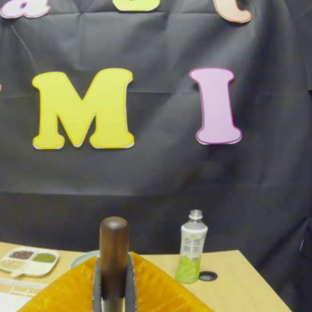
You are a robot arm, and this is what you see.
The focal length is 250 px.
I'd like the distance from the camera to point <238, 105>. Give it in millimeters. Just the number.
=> 812
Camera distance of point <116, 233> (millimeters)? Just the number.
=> 112
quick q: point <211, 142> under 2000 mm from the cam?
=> yes
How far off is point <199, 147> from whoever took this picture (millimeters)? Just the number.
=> 811
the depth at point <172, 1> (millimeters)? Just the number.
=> 782
